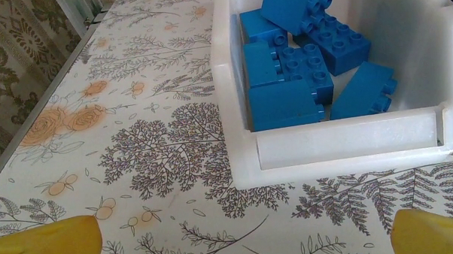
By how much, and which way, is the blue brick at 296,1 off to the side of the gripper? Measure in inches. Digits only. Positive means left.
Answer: -1.5
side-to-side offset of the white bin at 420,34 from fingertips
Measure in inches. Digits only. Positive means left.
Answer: -3.7
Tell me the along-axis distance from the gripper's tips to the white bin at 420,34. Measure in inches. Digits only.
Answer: 3.6
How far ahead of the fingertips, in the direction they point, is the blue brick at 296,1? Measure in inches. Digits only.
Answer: 6.2
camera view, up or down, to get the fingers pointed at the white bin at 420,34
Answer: up
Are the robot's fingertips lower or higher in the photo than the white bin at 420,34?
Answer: lower
